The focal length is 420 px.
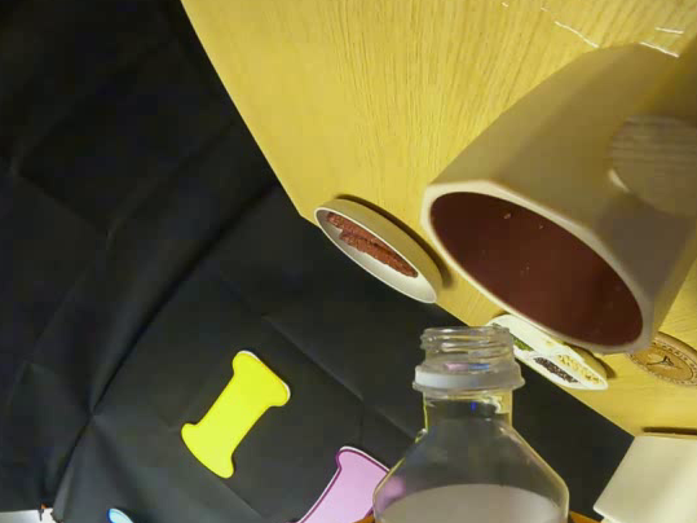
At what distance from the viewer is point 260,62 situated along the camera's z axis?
0.390 meters

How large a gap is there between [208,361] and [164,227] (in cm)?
36.3

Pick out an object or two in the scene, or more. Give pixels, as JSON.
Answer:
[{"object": "desk", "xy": [417, 21]}]

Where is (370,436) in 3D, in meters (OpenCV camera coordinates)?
(0.027, 0.366, 0.723)

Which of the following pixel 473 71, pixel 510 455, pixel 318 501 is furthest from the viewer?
pixel 318 501

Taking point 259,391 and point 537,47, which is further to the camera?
point 259,391

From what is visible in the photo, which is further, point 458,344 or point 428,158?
point 428,158

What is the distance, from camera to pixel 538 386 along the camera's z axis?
67.6 centimetres

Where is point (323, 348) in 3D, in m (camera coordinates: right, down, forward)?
(-0.052, 0.192, 0.823)

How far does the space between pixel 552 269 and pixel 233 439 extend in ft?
2.784

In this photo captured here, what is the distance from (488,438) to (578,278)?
75 millimetres

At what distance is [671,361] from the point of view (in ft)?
0.947

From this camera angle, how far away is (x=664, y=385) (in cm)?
33.9

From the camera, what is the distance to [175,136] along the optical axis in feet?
2.717

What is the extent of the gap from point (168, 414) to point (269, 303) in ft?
1.276

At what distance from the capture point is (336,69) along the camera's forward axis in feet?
1.040

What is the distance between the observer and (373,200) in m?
0.496

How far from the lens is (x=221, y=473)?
78.5 cm
